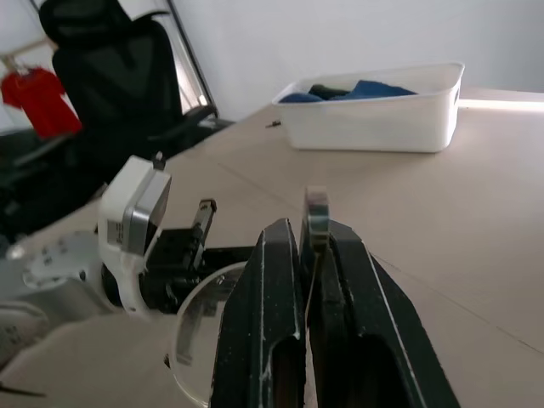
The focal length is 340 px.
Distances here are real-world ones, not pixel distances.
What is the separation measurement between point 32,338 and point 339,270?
0.895 feet

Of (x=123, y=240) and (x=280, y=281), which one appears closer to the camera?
(x=280, y=281)

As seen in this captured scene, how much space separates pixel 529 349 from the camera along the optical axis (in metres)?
0.22

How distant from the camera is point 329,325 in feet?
0.20

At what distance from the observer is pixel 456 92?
0.38 metres

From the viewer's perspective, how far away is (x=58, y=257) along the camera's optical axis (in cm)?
24.3

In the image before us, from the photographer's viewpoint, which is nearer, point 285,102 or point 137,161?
point 137,161

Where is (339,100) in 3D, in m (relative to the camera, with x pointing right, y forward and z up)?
(0.100, 0.473, 0.147)

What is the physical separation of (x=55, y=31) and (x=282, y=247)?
3.942ft

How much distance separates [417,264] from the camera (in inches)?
11.95

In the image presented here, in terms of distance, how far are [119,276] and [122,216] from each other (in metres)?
0.05

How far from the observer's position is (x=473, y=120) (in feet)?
1.51

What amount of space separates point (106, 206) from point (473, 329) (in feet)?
0.87

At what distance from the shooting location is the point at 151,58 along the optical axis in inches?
39.56

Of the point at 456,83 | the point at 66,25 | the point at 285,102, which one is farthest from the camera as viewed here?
the point at 66,25

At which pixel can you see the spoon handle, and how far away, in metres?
(316,212), 0.066 metres

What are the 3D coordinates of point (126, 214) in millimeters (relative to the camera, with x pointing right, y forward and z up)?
(-83, 196, -6)

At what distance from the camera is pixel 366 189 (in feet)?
1.37
